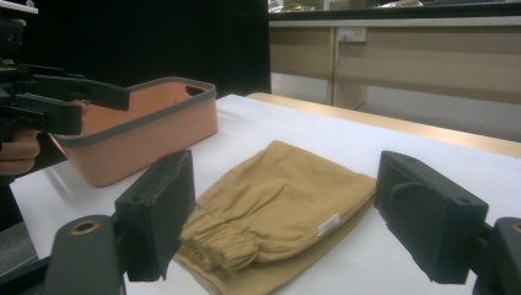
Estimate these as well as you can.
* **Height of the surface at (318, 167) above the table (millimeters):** 20
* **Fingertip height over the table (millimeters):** 166
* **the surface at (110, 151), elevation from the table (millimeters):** 53
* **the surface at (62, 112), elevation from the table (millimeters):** 171
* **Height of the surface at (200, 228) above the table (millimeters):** 34
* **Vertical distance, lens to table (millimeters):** 227
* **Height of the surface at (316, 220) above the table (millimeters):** 24
